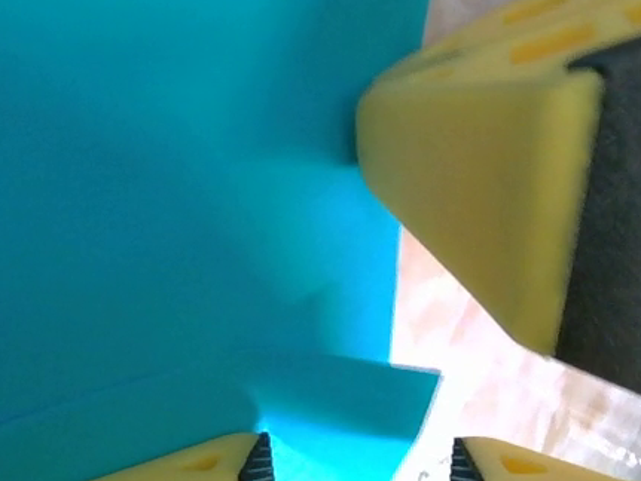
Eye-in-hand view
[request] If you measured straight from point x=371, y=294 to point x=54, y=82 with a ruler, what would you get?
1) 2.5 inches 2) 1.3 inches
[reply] 1) 2.5 inches
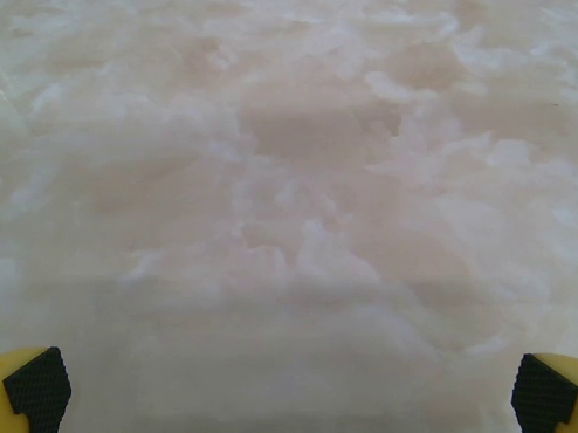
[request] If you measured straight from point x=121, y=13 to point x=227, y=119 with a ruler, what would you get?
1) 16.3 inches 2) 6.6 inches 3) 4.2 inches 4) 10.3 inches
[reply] 3) 4.2 inches
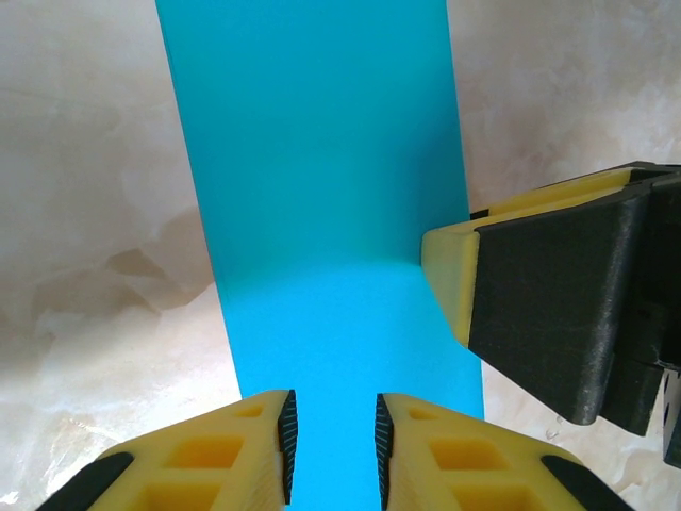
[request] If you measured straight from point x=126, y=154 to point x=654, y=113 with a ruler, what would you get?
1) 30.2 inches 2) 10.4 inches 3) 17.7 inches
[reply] 2) 10.4 inches
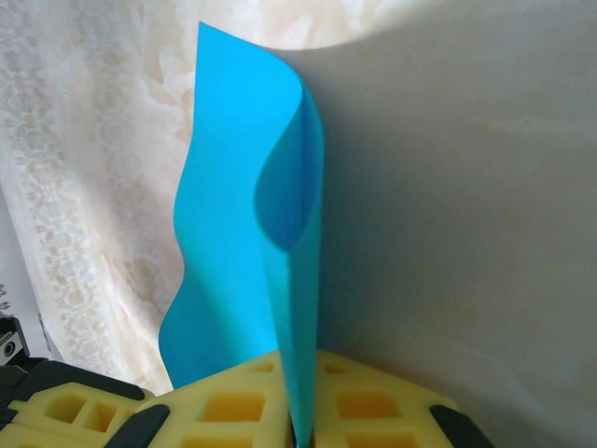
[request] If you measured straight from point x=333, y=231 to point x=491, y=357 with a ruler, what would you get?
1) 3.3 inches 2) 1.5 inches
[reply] 2) 1.5 inches
